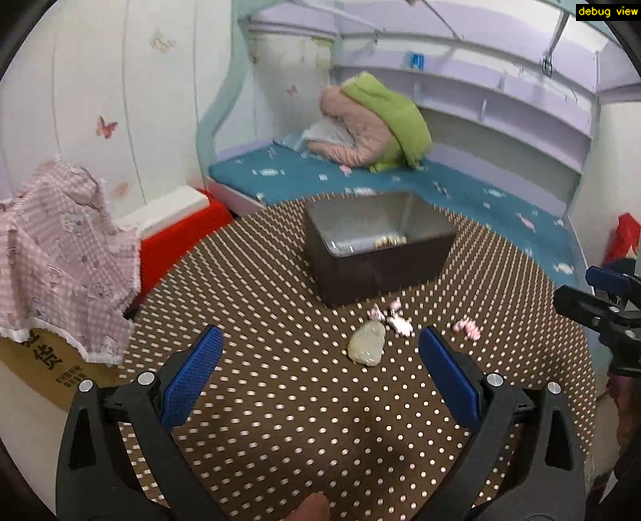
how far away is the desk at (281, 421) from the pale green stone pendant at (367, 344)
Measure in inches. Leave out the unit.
3.8
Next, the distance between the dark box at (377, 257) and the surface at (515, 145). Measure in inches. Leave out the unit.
62.1
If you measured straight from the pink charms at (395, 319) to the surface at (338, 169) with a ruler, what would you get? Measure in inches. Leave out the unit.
46.4
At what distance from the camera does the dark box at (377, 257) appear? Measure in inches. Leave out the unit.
8.2
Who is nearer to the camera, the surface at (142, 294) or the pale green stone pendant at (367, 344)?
pale green stone pendant at (367, 344)
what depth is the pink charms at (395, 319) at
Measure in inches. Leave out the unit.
8.6
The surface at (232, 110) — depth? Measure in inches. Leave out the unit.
47.9
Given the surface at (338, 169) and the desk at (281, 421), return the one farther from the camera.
surface at (338, 169)
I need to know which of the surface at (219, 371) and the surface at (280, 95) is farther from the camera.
surface at (280, 95)
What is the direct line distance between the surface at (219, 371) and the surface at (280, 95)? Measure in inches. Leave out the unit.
67.7
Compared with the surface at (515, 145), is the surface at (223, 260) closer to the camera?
Yes.
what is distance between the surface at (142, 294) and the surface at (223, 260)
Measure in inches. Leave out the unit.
39.1
